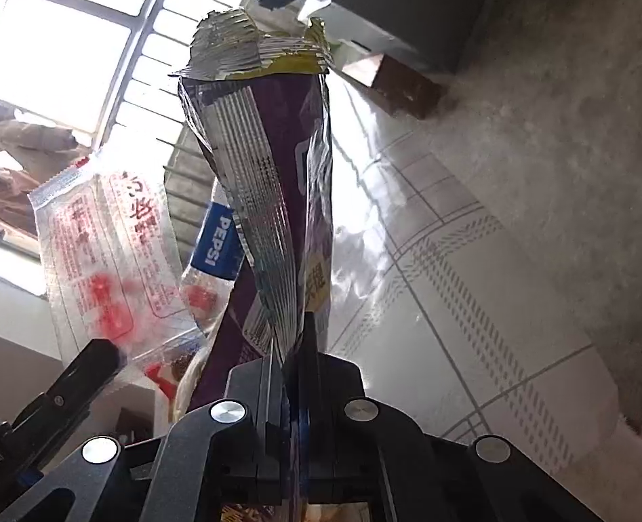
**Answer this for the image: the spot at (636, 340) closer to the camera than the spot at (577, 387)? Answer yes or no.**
no

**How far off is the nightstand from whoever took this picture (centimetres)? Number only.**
not in this picture

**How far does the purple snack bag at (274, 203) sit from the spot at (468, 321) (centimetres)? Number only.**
11.9

